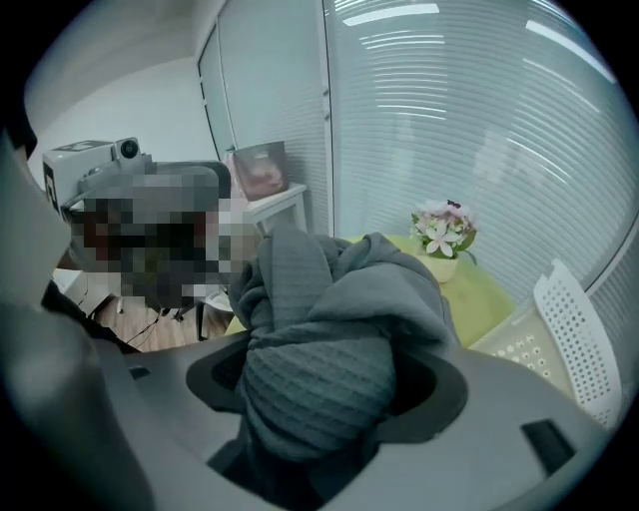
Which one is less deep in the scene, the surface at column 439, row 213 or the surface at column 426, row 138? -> The surface at column 439, row 213.
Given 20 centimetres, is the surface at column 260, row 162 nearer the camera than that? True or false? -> False.
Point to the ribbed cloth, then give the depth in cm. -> column 329, row 309, 7.2 centimetres
